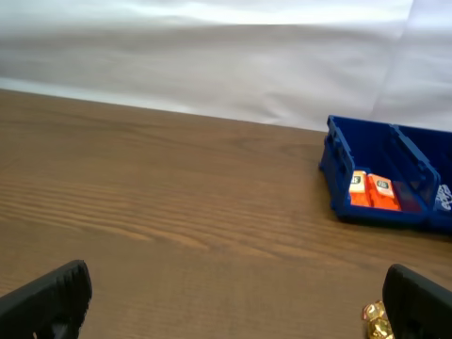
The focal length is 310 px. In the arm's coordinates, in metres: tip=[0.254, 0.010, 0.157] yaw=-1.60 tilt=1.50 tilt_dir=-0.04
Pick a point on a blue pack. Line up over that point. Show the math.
Blue pack: at (444, 197)
Where the gripper would land: below the picture
Gap right in the picture: about 0.283 m
Gap up in the picture: about 0.278 m
Picture right, in the arm's axes = (cos(yaw), sin(yaw)) = (cos(-1.60), sin(-1.60)) = (-0.029, -1.000)
Picture up, in the arm's axes = (-sin(yaw), cos(yaw)) = (1.000, -0.029)
Move = gap right * picture right + gap up * picture up = 0.283 * (-0.029, -1.000) + 0.278 * (1.000, -0.029) = (0.270, -0.291) m
New position = tip + move = (0.254, 0.010) + (0.270, -0.291) = (0.524, -0.281) m
Length of the move = sqrt(0.270^2 + (-0.291)^2) = 0.397 m
Lined up before the move (within 0.02 m)? 0.397 >= 0.02, so no
